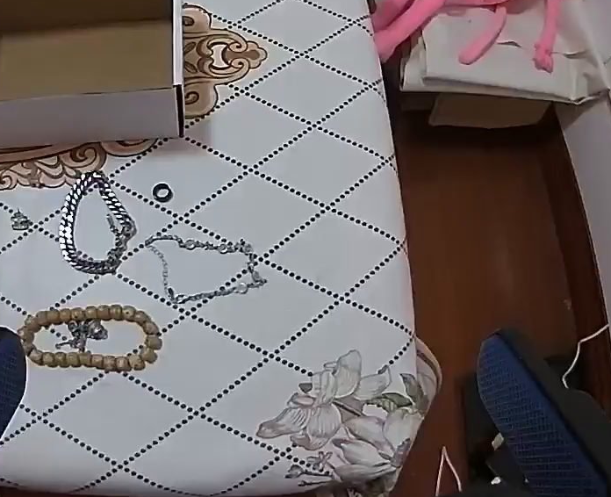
[INFO] depth reading for pixel (184,464): 13 inches
[INFO] lens-to-pixel (83,150) distance: 15 inches
[INFO] foreground pick, pixel (188,439) vs pixel (590,475): pixel (590,475)
[INFO] estimated depth of pixel (317,114): 16 inches
[INFO] distance between pixel (184,464) and pixel (83,150): 9 inches
[INFO] range pixel (571,291) to pixel (188,439): 31 inches
[INFO] depth reading for pixel (571,291): 35 inches
